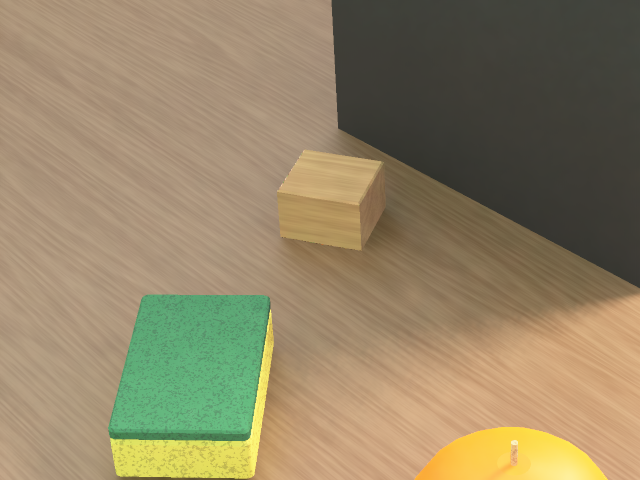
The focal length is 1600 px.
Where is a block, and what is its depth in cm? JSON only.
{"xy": [331, 199], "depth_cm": 78.6}
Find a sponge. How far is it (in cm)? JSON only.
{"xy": [193, 387], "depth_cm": 68.0}
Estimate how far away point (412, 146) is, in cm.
84.8
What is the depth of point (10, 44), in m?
0.988
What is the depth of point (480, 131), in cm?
80.1
